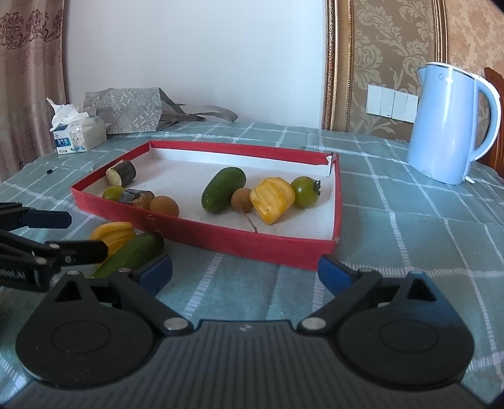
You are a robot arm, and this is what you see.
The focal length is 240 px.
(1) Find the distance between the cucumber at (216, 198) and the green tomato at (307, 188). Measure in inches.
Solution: Looks like 3.8 inches.
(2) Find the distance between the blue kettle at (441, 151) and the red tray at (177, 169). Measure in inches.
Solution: Looks like 19.1 inches.
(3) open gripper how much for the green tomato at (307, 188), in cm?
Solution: 2.8 centimeters wide.
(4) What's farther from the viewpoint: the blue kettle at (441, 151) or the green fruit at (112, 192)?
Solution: The blue kettle, I'd say.
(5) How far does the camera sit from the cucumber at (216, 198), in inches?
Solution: 9.6 inches from the camera.
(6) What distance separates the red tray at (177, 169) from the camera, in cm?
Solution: About 35.7 centimeters from the camera.
